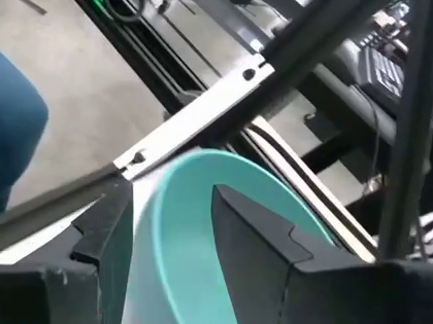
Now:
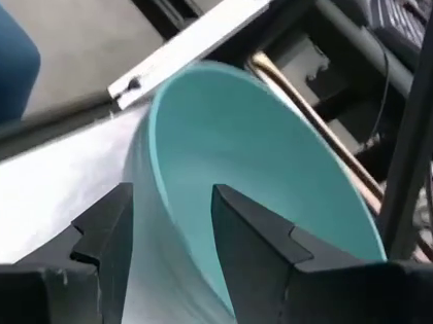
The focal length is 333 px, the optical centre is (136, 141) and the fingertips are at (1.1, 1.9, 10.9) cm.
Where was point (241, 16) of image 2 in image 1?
[235, 96]
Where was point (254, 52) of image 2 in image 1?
[248, 122]
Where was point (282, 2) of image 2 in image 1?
[272, 81]
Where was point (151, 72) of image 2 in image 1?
[153, 146]
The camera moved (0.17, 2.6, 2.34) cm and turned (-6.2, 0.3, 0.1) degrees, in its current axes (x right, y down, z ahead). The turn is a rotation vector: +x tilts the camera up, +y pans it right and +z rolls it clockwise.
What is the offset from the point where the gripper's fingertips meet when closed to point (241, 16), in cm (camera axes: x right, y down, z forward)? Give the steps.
Match in image 1: (235, 96)
Lens distortion: small
With the camera's turn undone = (235, 96) rotated by (6.2, -0.3, -0.1) degrees = (235, 59)
Shift in y = 59 - 16 = 43 px
Pixels from centre = 59 - 141 = -82 px
Depth = (focal length * move down - pixels from centre * move ahead) / shift = (333 * 2.6 - (-82) * 2.34) / 43 = (865.8 - (-191.88)) / 43 = 1057.68 / 43 = 24.6 cm
Right of the camera = (x - centre x) * depth / focal length = (241 - 136) * 24.6 / 333 = 7.8 cm
Down from the camera = (y - centre y) * depth / focal length = (16 - 141) * 24.6 / 333 = -9.2 cm
From the fingertips = (right, down, depth) - fingertips = (7.8, -9.2, 24.6) - (1.1, 1.9, 10.9) = (6.7, -11.1, 13.7) cm
Between the fingers? no
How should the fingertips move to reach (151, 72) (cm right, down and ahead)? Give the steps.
Match in image 1: (153, 146)
Lens distortion: small
With the camera's turn undone = (153, 146) rotated by (6.2, -0.3, -0.1) degrees = (151, 110)
Shift in y = 110 - 72 = 38 px
Pixels from centre = 110 - 141 = -31 px
Depth = (focal length * move down - pixels from centre * move ahead) / shift = (333 * 2.6 - (-31) * 2.34) / 38 = (865.8 - (-72.54)) / 38 = 938.34 / 38 = 24.7 cm
Right of the camera = (x - centre x) * depth / focal length = (151 - 136) * 24.7 / 333 = 1.1 cm
Down from the camera = (y - centre y) * depth / focal length = (72 - 141) * 24.7 / 333 = -5.1 cm
From the fingertips = (right, down, depth) - fingertips = (1.1, -5.1, 24.7) - (1.1, 1.9, 10.9) = (0.0, -7.0, 13.8) cm
Between the fingers? no
